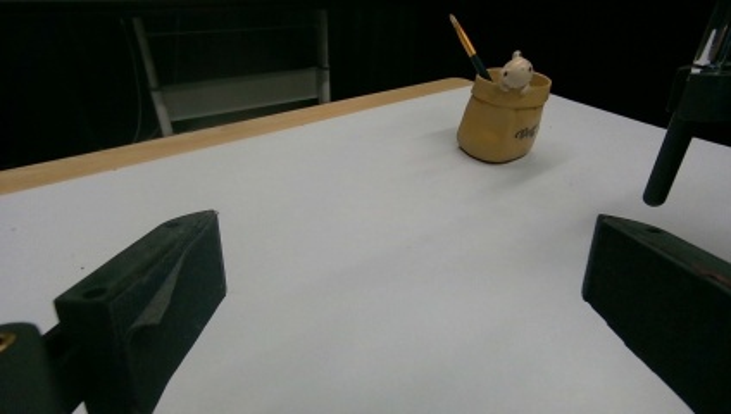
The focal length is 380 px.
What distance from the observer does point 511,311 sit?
0.230 meters

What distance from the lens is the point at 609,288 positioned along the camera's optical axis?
0.079m

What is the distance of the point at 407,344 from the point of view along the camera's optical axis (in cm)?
20.8

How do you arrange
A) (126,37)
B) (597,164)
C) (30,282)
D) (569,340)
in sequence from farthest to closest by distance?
1. (126,37)
2. (597,164)
3. (30,282)
4. (569,340)

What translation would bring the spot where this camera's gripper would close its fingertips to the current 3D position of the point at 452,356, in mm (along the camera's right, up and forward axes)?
(37, -73, 89)

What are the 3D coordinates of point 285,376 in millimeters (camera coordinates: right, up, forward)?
(-41, -86, 190)

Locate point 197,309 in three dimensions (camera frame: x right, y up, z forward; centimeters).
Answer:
(-3.5, -2.1, 7.7)

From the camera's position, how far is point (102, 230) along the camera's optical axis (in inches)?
10.95

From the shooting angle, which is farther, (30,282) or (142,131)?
(142,131)

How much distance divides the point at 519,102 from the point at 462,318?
0.731 feet

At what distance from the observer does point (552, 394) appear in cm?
18.7

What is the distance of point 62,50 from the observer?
1253 millimetres

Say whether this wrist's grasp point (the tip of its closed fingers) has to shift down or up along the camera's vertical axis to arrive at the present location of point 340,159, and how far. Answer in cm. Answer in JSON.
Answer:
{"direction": "up", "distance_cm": 5.7}

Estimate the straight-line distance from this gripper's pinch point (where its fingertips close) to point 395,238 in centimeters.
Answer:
17.1

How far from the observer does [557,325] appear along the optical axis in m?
0.222

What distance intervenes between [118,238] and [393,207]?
0.691ft

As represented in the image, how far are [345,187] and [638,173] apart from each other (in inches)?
11.84

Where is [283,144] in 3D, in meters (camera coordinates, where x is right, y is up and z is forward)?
(-0.091, 0.070, 0.411)

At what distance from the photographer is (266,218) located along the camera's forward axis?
29.8cm

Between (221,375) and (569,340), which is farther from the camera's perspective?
(569,340)

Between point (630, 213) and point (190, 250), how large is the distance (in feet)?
1.182

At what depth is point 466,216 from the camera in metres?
0.310

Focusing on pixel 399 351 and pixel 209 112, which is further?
pixel 209 112

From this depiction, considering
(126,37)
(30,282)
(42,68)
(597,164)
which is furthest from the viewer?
(126,37)

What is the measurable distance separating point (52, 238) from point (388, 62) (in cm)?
189.6

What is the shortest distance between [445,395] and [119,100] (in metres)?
1.710

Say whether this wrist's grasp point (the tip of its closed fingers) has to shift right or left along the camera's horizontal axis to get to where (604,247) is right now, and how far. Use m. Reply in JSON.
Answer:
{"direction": "right", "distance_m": 0.041}
